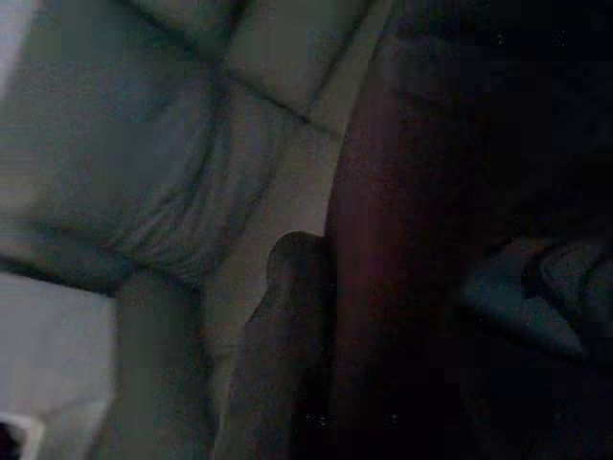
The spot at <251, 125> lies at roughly 0.84m from the camera.
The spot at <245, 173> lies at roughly 0.84m from the camera.
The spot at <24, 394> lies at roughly 0.64m from the camera.
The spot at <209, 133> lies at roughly 0.82m from the camera.
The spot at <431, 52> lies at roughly 0.07m from the camera.
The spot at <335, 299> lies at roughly 0.06m from the camera.
